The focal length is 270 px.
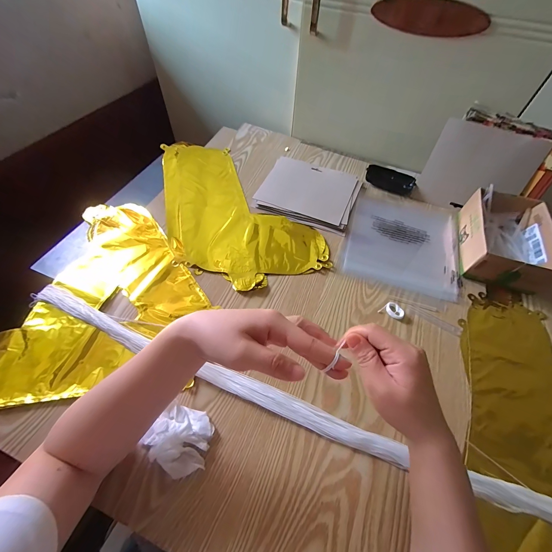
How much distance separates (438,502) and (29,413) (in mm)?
474

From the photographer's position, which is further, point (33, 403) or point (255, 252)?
point (255, 252)

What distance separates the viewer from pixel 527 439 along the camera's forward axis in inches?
13.95

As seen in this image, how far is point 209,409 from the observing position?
0.365 m

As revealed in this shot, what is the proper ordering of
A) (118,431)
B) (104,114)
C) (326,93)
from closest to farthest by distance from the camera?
1. (118,431)
2. (326,93)
3. (104,114)

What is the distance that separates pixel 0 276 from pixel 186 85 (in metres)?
0.858

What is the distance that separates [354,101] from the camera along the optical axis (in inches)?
24.84

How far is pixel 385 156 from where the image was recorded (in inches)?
27.50

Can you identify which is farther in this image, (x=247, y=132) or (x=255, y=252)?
(x=247, y=132)

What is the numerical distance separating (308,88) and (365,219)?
0.343 m

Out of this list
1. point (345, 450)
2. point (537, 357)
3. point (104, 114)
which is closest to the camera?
point (345, 450)

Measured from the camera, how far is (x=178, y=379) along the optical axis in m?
0.276

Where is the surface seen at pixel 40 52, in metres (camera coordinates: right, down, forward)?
(-0.628, -0.596, 0.723)

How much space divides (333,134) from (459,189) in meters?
0.324

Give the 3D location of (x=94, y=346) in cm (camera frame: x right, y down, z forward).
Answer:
(-26.9, 10.5, 40.2)

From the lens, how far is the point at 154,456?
1.074 feet

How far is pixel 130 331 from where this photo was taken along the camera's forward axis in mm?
409

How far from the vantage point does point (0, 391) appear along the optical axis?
361 millimetres

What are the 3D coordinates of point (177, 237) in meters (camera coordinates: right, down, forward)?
(-0.188, -0.074, 0.519)

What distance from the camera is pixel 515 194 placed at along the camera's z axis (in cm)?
57.1

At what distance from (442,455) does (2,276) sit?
3.838 feet

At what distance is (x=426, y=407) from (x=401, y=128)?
0.651m

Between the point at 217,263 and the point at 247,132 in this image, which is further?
the point at 247,132
